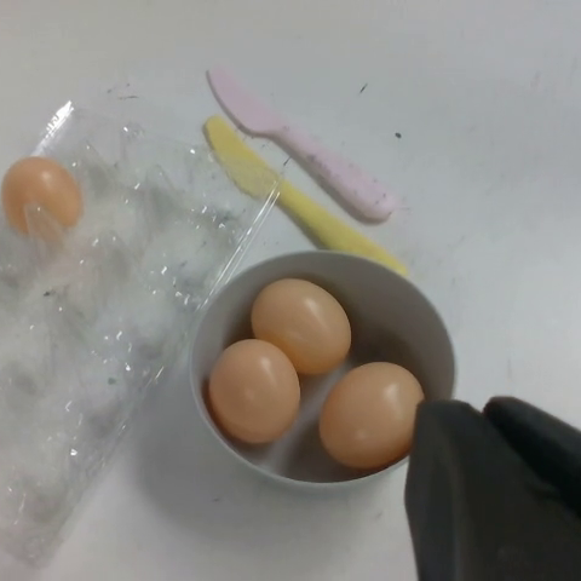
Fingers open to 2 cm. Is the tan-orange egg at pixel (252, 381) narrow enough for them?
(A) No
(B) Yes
(A)
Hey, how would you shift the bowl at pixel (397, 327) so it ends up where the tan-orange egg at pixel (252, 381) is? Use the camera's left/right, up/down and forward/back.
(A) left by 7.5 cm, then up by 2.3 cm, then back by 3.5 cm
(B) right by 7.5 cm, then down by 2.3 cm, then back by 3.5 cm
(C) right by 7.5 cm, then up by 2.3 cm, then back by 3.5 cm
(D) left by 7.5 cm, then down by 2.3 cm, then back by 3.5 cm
(D)
